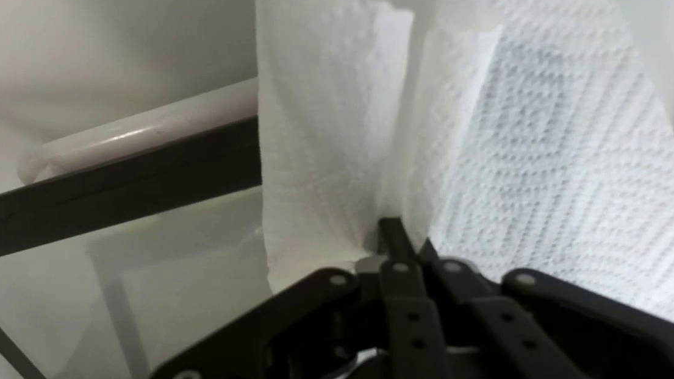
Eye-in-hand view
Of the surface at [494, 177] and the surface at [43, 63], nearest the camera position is the surface at [494, 177].
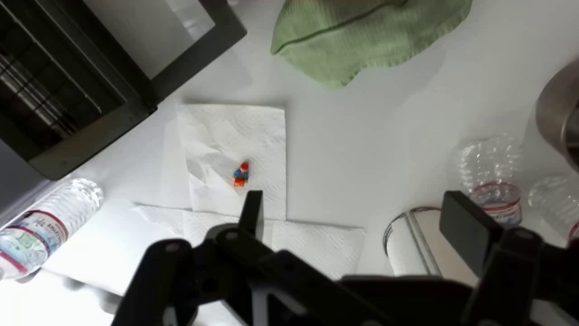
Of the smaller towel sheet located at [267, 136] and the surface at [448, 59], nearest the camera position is the surface at [448, 59].
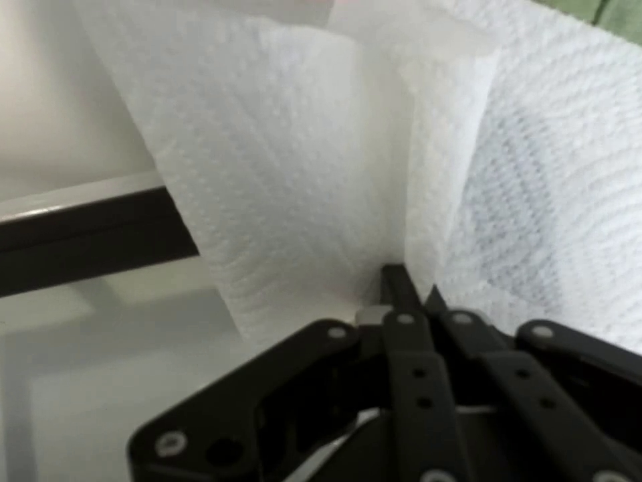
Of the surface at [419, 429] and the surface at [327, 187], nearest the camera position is the surface at [419, 429].
